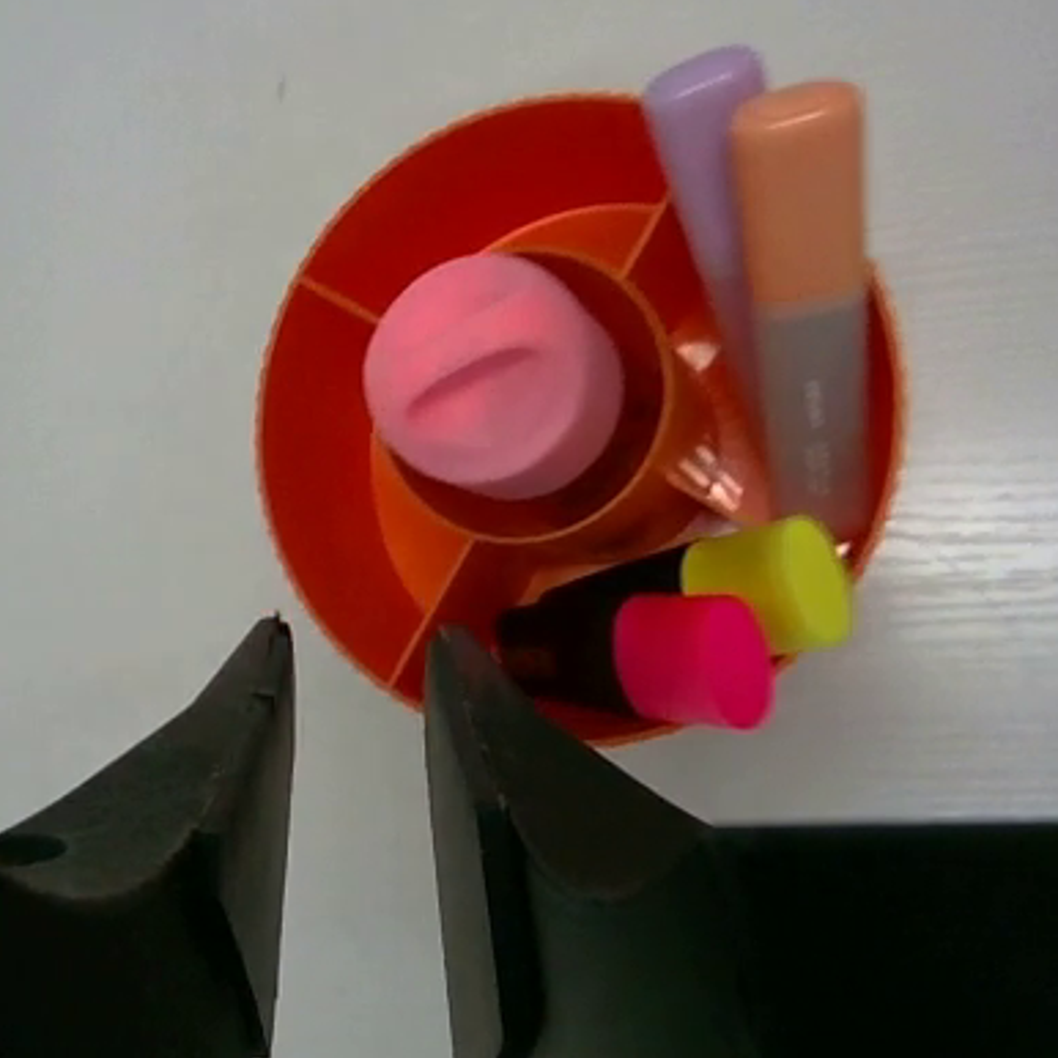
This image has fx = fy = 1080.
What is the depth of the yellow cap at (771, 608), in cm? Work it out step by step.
True span ≈ 2.5 cm
Endpoints: (751, 530), (784, 654)
Apparent span = √((784 - 751)² + (654 - 530)²) = 128 px
Depth = focal length · true span / apparent span = 1080 · 2.5 / 128 = 21.1 cm
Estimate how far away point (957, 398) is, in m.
0.295
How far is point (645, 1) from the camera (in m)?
0.340
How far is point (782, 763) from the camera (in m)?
0.303
